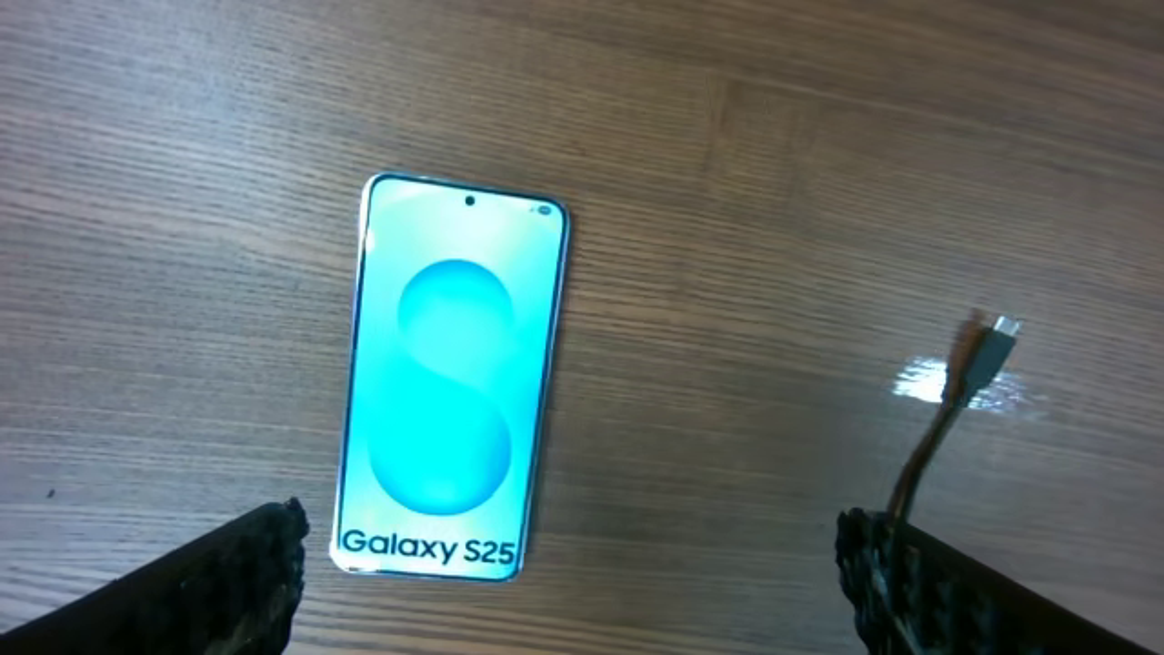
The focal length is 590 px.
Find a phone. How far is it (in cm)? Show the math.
Location: (462, 242)
Edge pixels: (432, 575), (468, 184)
Apparent span = √((468 - 432)² + (575 - 184)²) = 393 px
Physical span ≈ 14.4 cm
Distance = focal length × physical span / apparent span = 590 × 14.4 / 393 = 21.6 cm
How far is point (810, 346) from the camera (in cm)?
23.7
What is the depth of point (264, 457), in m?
0.213
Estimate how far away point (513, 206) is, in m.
0.204
